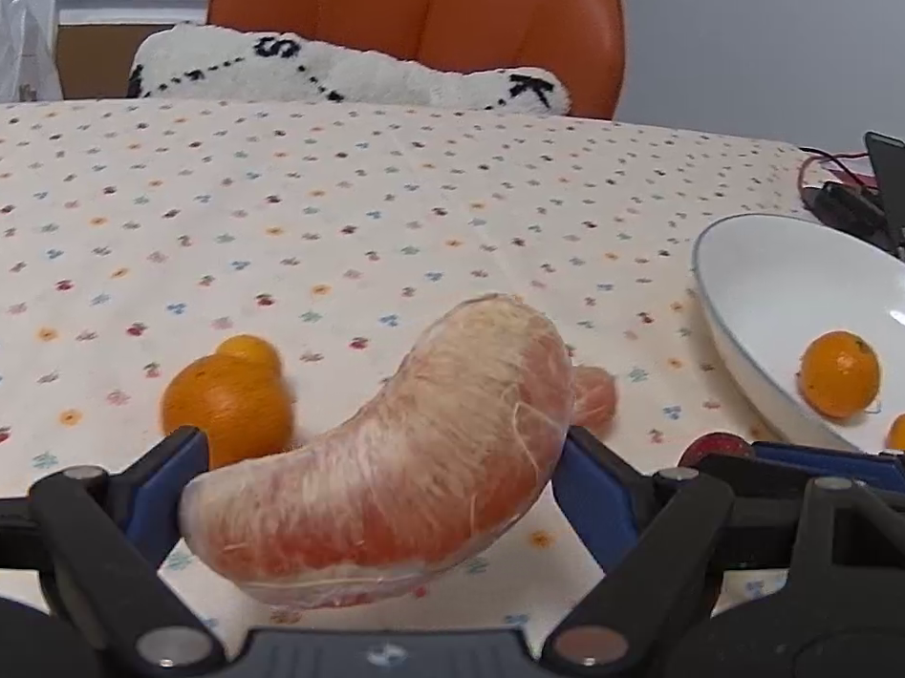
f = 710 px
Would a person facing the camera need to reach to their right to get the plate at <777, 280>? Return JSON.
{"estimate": "no"}
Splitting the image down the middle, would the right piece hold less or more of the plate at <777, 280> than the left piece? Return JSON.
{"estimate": "more"}
